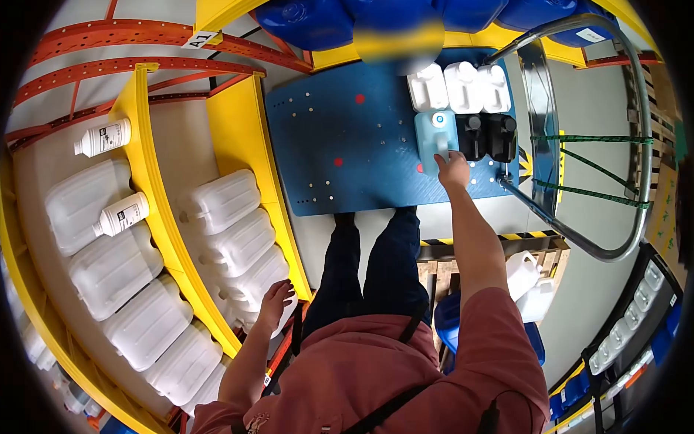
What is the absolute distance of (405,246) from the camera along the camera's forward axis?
706mm

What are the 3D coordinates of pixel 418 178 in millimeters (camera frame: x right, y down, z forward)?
(290, -156, 881)

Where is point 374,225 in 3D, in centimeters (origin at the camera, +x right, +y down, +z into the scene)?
(14.4, 4.6, 120.3)

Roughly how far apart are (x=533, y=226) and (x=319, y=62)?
1.418 metres

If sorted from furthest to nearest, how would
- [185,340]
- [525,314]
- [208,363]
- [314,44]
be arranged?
[525,314] > [314,44] > [208,363] > [185,340]

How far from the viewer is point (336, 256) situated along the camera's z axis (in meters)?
0.946

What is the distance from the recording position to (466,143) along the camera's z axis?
0.617 meters

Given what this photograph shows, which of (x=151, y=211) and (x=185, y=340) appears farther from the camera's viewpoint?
(x=185, y=340)

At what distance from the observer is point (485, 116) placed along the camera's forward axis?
0.576 m

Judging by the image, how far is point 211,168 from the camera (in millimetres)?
1047

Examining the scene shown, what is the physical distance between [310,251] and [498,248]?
1213 millimetres

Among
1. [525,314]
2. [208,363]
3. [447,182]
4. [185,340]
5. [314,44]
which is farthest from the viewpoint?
[525,314]

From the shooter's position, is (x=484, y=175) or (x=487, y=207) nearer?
(x=484, y=175)

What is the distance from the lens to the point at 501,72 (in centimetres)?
45.9

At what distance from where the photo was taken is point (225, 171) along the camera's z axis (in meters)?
1.287

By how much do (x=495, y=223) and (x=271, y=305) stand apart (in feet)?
3.955

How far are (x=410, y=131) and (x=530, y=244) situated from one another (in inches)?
39.22

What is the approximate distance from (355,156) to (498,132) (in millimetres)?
571

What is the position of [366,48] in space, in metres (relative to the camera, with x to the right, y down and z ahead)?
(0.082, -0.714, 0.769)

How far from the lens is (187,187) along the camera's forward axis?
3.110 ft

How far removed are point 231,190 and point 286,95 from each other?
502mm

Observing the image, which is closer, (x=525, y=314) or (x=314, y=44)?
(x=314, y=44)

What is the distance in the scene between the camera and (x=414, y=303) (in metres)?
0.506
